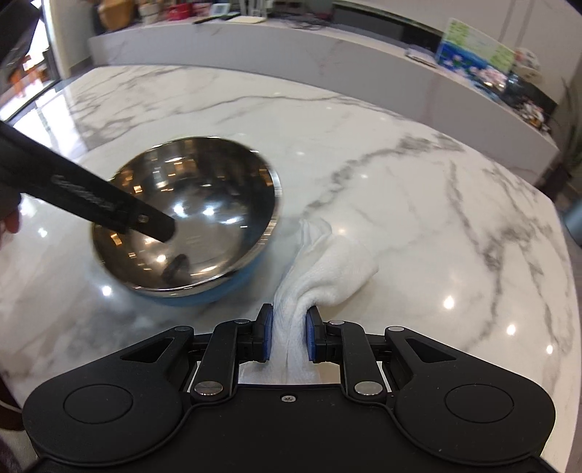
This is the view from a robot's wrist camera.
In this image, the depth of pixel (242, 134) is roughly 0.313 m.
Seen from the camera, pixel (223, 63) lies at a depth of 1.307 m.
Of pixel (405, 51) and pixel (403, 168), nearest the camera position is pixel (403, 168).
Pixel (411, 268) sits 0.230 m from the camera.
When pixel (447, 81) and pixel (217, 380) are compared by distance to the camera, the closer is pixel (217, 380).
